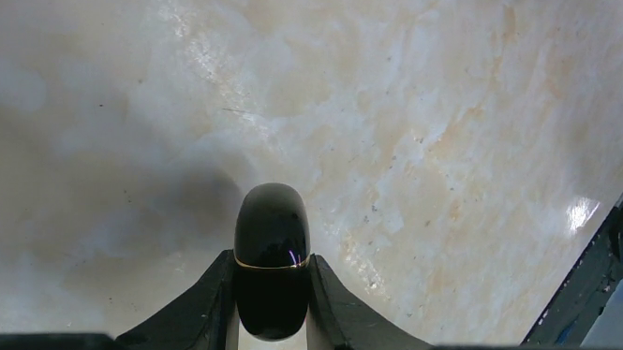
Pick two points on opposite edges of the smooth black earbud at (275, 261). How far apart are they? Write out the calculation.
True span ~ 2.0 cm
Edge pixels: (236, 261), (308, 262)
Apparent span = sqrt((308 - 236)**2 + (262 - 261)**2) = 72 px
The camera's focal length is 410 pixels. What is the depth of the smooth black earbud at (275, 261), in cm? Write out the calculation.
Depth = focal length * true span / apparent span = 410 * 2.0 / 72 = 11.4 cm
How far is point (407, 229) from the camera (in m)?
0.233
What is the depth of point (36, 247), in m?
0.131
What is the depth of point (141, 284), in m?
0.154
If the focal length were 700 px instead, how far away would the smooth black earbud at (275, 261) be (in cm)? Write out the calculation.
Depth = focal length * true span / apparent span = 700 * 2.0 / 72 = 19.4 cm
